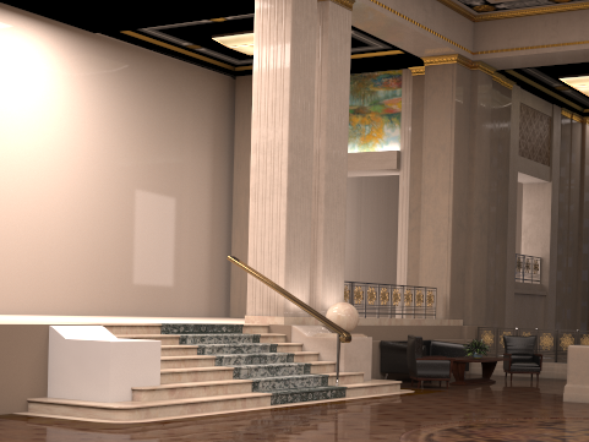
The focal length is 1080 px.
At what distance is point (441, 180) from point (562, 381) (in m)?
4.72

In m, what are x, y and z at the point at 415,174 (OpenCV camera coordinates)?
(2.55, -0.97, 22.70)

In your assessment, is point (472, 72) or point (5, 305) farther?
point (472, 72)

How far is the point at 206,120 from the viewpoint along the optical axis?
79.0 ft

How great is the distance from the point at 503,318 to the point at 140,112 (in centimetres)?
888

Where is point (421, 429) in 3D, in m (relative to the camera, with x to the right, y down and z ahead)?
(1.33, 2.18, 11.13)

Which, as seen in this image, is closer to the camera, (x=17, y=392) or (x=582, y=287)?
(x=17, y=392)

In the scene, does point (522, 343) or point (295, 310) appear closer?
point (295, 310)

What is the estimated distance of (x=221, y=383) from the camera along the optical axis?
515 inches

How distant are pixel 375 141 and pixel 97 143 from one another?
5.87 meters

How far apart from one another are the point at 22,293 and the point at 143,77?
5.34m

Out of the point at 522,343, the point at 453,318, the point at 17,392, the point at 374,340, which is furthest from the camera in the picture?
the point at 453,318

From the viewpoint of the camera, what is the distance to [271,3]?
17067mm

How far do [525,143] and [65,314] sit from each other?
436 inches

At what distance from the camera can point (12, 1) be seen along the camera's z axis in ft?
63.8

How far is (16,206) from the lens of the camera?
64.4 feet

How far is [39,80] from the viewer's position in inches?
795

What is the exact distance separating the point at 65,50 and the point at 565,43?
9.43m

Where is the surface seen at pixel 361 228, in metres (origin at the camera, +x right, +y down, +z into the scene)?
(1.85, 0.21, 29.50)

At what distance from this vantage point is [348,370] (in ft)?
52.0

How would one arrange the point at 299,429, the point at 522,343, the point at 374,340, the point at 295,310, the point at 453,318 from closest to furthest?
the point at 299,429 < the point at 295,310 < the point at 374,340 < the point at 522,343 < the point at 453,318

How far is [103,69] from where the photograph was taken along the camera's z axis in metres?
21.5

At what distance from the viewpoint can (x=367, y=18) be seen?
19.4 m
